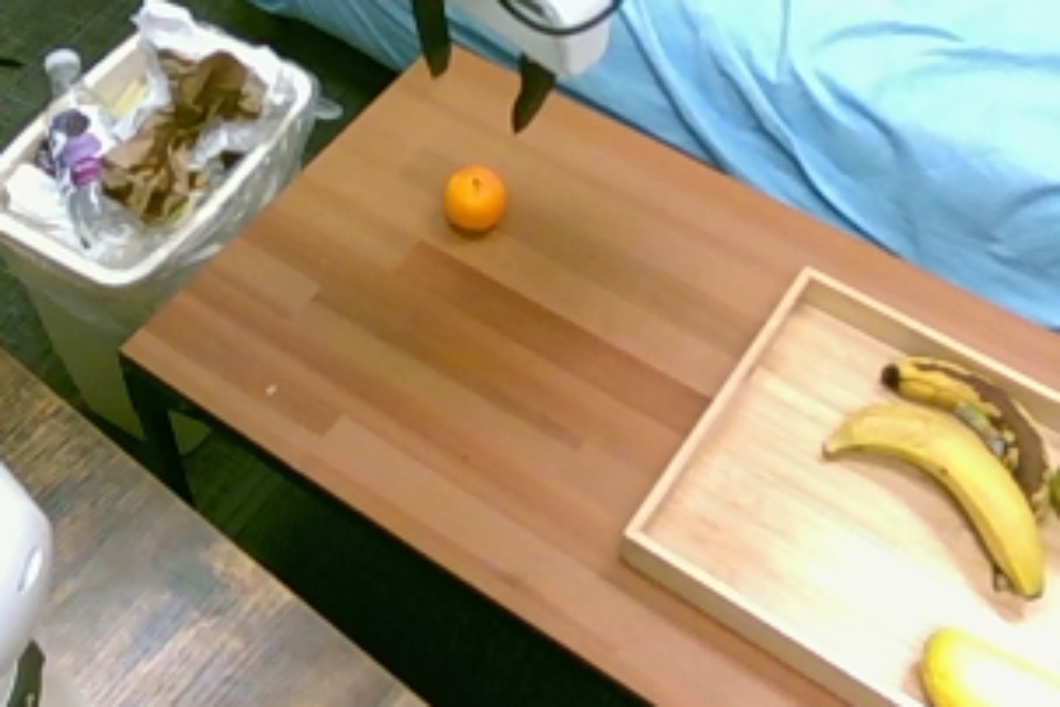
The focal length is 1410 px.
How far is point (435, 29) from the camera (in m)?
1.063
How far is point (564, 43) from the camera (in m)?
0.932
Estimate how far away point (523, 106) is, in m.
1.033
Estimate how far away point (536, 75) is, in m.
1.000
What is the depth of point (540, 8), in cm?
94.2
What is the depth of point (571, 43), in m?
0.928
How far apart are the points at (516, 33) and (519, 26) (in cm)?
0.9
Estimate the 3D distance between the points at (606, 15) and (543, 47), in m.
0.048
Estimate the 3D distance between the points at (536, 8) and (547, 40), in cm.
2.3
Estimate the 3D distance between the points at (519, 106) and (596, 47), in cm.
10.5
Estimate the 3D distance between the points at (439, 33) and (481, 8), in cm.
8.6
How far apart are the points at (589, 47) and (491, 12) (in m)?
0.079
